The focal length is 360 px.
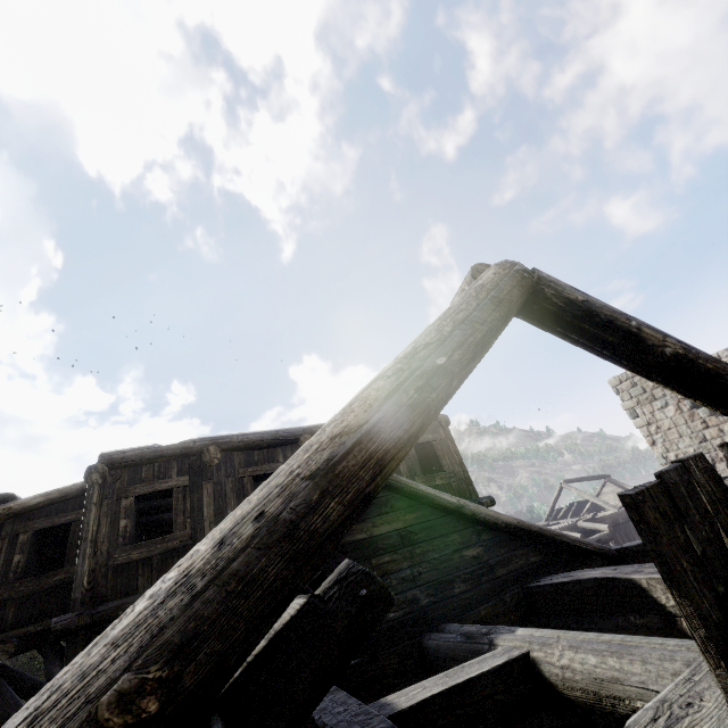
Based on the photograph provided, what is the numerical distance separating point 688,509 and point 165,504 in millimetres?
12832

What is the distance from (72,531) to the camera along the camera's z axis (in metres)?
8.56

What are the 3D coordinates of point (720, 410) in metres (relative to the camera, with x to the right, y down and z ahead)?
(3.34, 0.43, 3.41)

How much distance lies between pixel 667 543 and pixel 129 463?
8973mm

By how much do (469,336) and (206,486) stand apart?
766 cm

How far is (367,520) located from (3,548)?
8.30 m

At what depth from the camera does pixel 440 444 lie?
10.9 meters

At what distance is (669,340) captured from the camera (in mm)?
3238

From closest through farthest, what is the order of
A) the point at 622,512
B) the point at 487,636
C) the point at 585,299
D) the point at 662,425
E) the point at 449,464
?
the point at 585,299 < the point at 487,636 < the point at 449,464 < the point at 662,425 < the point at 622,512

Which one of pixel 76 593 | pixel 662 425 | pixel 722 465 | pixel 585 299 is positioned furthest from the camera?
pixel 662 425

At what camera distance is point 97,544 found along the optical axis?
6.86m

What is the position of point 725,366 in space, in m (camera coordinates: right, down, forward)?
(3.25, 0.03, 3.27)

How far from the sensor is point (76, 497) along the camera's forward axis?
8992mm

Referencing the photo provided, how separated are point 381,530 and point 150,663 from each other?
18.7 ft

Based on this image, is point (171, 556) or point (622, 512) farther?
point (622, 512)

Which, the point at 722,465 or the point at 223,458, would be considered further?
the point at 722,465

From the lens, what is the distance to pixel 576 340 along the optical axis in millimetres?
3297

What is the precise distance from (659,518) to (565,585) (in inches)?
200

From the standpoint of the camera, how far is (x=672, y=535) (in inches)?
55.7

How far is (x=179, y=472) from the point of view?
804 centimetres

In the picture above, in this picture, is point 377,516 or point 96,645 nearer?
point 96,645

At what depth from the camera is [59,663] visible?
30.9 ft

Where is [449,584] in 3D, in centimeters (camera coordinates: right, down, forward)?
(144, 369, 610)
